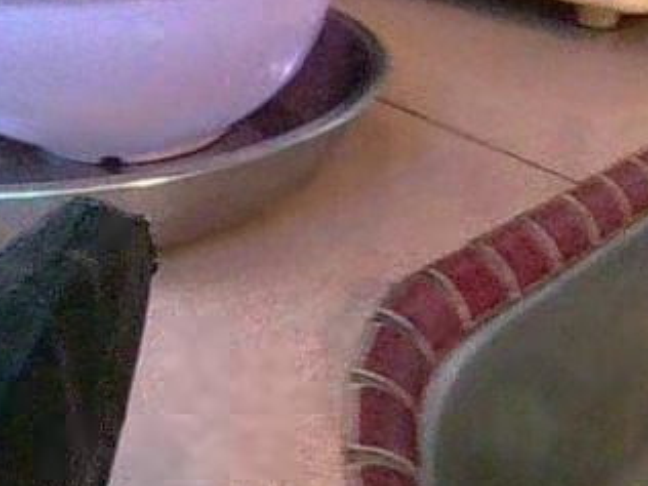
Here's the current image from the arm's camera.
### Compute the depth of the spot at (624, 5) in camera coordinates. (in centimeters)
about 32.5 centimeters

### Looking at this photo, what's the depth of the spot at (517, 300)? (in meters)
about 0.216 meters

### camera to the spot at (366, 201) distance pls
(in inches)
about 9.5 inches

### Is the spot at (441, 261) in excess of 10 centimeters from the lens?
yes

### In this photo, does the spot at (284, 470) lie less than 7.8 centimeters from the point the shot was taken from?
no

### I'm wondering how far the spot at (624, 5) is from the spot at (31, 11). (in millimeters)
about 237 millimeters

